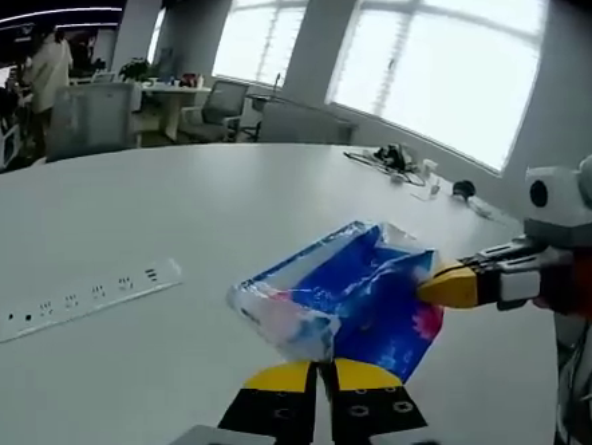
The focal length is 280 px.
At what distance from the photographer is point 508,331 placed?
15.41 inches

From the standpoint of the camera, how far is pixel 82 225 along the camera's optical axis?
39.2 cm

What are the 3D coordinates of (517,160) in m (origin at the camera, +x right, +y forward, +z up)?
(1.537, 1.499, 0.466)

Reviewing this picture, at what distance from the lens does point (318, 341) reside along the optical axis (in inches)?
4.45

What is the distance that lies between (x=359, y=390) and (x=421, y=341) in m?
0.085

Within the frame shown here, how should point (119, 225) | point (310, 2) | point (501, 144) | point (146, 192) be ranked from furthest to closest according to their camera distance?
point (310, 2) > point (501, 144) > point (146, 192) > point (119, 225)

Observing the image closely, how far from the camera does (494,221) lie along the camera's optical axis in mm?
1047

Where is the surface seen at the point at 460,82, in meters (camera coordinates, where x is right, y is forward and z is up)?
(1.226, 1.711, 1.104)

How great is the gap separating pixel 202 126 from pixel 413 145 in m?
2.040

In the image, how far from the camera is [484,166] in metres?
1.703

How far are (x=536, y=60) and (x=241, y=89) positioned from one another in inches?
105.31

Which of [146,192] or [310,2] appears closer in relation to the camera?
[146,192]

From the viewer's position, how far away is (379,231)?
192mm

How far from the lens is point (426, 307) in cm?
17.0

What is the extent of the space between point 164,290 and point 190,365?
0.389 ft

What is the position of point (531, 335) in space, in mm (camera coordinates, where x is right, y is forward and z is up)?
(469, 386, -226)

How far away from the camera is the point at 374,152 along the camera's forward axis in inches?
61.62

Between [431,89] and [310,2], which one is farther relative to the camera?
[310,2]

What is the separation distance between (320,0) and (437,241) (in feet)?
9.624

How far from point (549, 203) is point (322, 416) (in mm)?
287

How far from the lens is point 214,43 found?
367.5cm

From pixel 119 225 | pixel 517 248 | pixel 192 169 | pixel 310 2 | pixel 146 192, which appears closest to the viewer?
pixel 517 248

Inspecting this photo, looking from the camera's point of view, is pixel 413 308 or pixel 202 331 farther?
pixel 202 331
